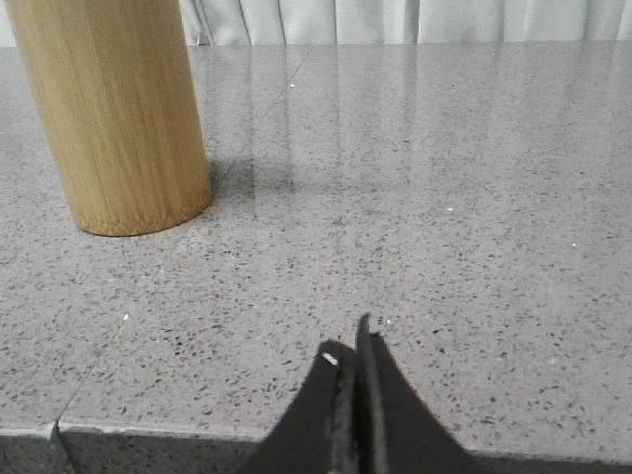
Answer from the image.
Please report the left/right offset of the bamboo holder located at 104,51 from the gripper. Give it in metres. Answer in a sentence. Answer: To line the gripper up with the bamboo holder located at 104,51, it needs to move 0.114m left.
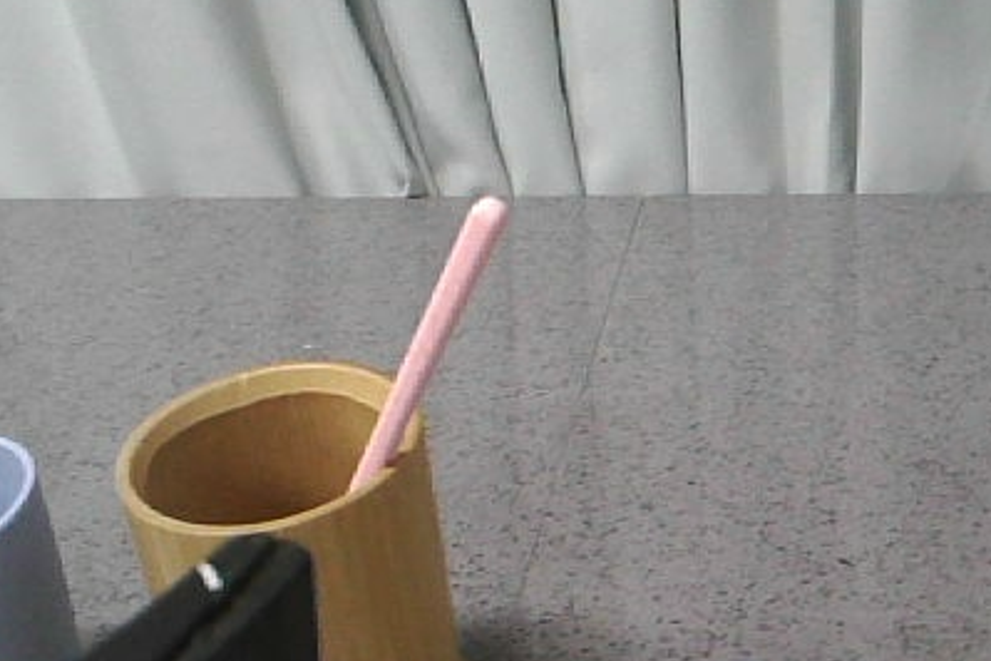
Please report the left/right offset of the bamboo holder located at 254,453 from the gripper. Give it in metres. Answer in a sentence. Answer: To line the gripper up with the bamboo holder located at 254,453, it needs to move 0.122m left.
